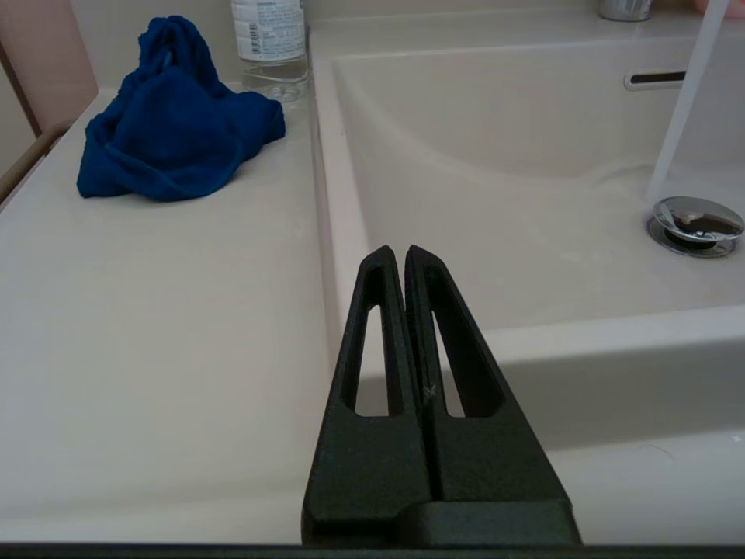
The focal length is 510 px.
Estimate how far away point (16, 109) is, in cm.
52.3
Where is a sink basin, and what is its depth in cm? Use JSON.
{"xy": [490, 137], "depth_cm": 45.4}
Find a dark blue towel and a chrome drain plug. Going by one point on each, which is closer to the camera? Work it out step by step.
Dark blue towel: pixel (173, 137), depth ≈ 34.6 cm
Chrome drain plug: pixel (694, 226), depth ≈ 41.2 cm
Compare the depths: 34.6 < 41.2
Answer: dark blue towel
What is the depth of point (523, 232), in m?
0.416
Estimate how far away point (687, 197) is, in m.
0.441
